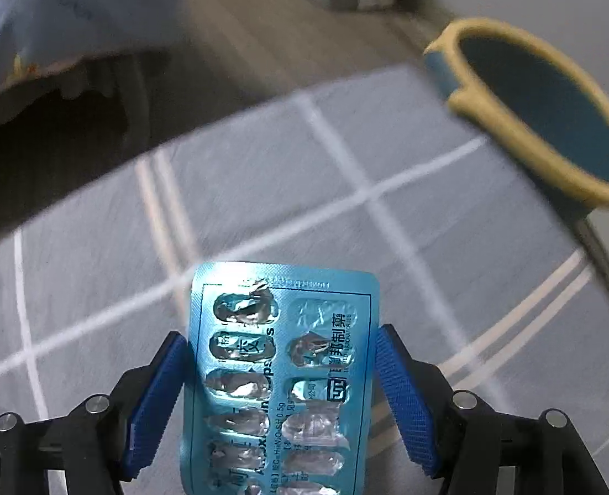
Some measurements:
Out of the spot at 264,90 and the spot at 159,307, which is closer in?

The spot at 159,307

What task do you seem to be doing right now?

You seem to be picking up or moving a used blister pack of capsules.

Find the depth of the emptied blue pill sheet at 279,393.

Around 10.6 centimetres

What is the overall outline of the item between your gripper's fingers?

A rectangle with rounded corners

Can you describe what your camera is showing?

Your gripper's two blue-padded fingers are on either side of a shiny blue blister pack, above a grey cloth with pale crossing lines, with a dark container with a yellow rim at the upper right.

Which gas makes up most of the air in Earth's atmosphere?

Nitrogen

